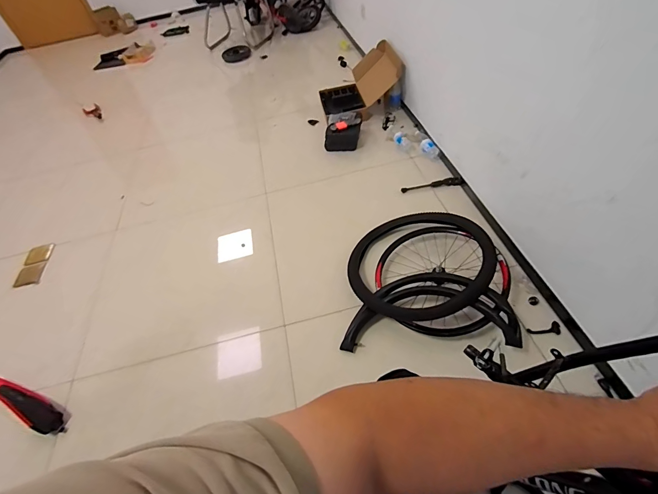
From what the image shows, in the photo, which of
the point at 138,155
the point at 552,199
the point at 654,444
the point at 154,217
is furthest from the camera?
the point at 138,155

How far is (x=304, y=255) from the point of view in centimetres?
149.9

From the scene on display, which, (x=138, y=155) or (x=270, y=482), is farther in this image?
(x=138, y=155)

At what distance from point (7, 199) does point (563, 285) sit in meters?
2.880

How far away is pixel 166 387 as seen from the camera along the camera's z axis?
3.975 ft

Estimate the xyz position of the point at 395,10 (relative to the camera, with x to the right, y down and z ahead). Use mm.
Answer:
(399, -1405, 2040)

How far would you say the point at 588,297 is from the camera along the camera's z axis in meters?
1.033

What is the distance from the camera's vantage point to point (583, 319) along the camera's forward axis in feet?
3.469

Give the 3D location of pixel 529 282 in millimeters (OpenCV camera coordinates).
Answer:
(740, 132, 1265)

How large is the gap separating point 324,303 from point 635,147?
991 millimetres

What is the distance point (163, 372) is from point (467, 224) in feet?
4.113

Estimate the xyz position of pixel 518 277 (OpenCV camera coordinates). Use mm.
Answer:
(704, 113, 1274)

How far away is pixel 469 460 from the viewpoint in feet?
0.885

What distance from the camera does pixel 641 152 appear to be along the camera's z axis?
0.772 m

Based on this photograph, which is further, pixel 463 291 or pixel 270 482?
pixel 463 291

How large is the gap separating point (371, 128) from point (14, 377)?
2088 mm

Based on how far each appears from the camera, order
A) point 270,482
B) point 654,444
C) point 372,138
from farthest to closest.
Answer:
point 372,138, point 654,444, point 270,482

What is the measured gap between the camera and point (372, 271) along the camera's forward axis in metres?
1.341

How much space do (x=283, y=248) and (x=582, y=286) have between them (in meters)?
1.110

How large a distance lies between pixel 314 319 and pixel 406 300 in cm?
34.5

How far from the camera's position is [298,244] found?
1554 mm

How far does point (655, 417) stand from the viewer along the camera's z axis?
0.878ft
